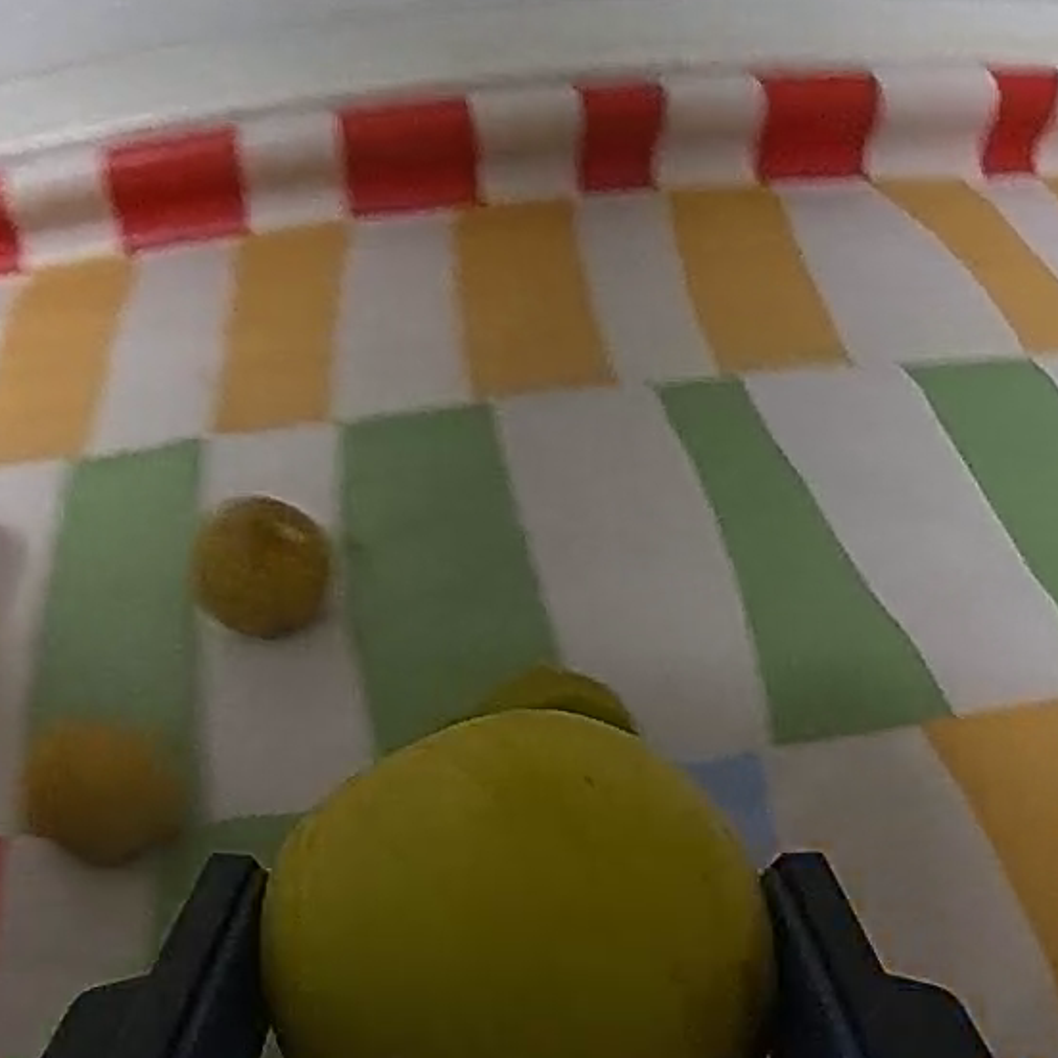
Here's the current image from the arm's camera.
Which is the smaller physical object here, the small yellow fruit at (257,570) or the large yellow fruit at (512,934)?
The small yellow fruit.
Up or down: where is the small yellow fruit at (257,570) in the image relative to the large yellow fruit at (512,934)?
Up.
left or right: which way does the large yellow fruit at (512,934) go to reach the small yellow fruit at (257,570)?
Left.
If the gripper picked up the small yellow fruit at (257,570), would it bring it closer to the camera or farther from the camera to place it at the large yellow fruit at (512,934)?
Closer.
